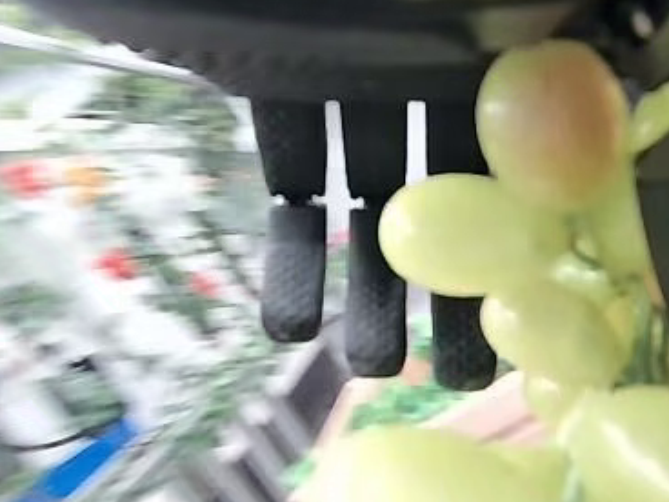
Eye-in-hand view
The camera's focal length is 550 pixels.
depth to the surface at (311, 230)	5.1 inches
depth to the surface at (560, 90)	2.4 inches
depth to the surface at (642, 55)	2.3 inches
